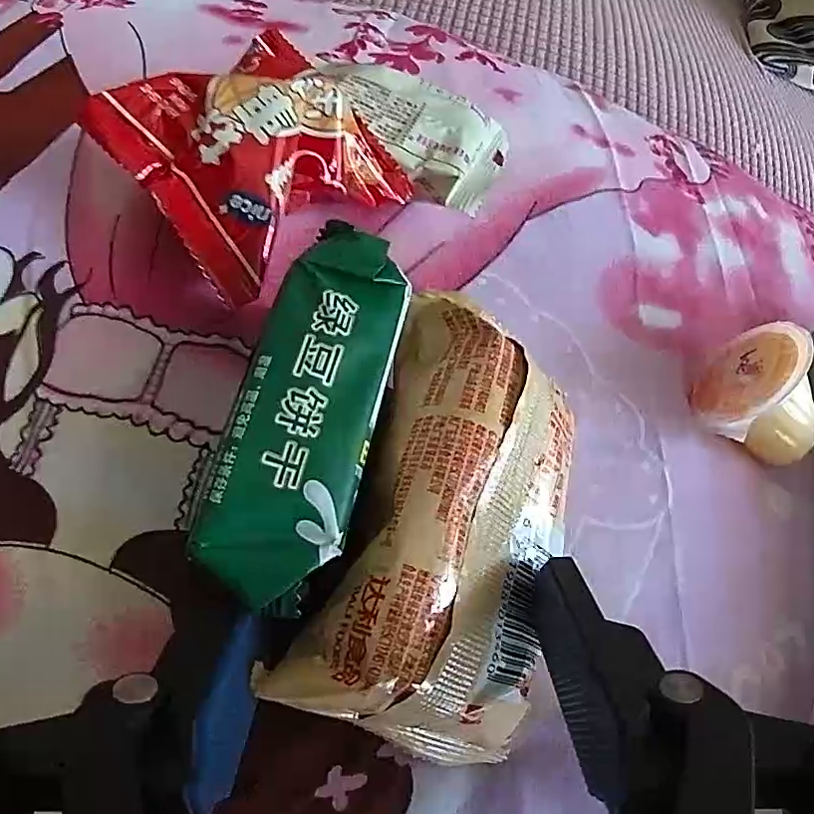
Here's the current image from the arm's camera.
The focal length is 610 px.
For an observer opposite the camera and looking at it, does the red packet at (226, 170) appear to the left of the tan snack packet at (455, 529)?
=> No.
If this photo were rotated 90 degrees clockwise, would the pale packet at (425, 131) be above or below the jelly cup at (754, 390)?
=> Above.
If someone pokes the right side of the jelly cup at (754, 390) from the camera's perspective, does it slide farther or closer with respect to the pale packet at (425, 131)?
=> Closer.
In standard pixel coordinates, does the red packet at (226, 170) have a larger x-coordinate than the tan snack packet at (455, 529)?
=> No.
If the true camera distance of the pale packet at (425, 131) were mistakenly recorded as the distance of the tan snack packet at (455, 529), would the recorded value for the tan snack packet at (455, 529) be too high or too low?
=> Too high.
